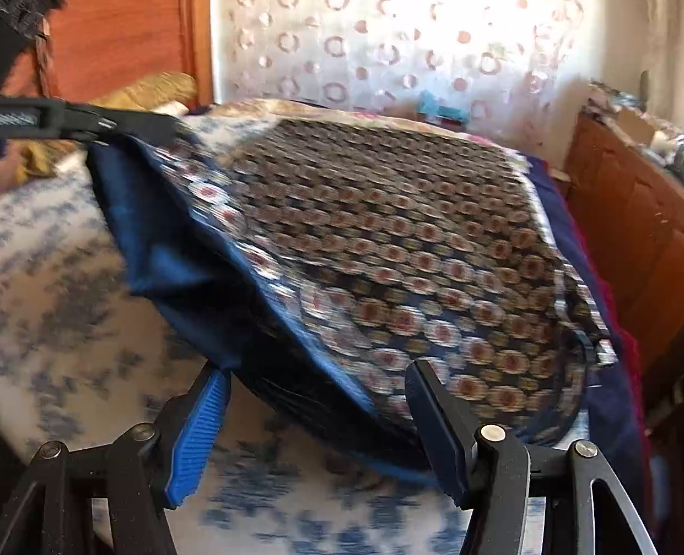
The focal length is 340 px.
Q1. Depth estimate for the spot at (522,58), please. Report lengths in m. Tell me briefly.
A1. 1.5 m, roughly.

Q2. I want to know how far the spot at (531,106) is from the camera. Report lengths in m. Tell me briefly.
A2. 1.6 m.

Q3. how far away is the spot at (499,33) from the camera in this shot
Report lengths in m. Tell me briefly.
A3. Approximately 1.4 m.

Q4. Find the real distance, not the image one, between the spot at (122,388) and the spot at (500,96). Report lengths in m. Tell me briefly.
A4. Somewhere around 2.2 m.

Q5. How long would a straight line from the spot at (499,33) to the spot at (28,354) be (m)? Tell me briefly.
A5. ~2.2 m

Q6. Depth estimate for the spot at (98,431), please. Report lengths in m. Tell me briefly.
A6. I'd say 0.1 m.

